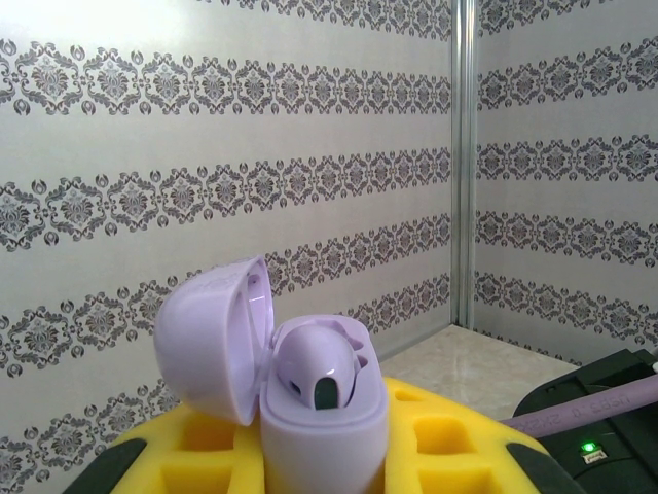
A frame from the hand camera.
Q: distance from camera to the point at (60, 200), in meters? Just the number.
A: 0.435
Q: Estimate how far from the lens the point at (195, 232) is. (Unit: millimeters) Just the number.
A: 532
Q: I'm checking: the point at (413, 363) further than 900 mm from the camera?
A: no
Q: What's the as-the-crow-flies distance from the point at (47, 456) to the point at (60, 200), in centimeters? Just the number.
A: 29.4
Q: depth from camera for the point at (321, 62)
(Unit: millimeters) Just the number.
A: 614
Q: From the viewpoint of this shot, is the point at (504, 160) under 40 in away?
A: yes
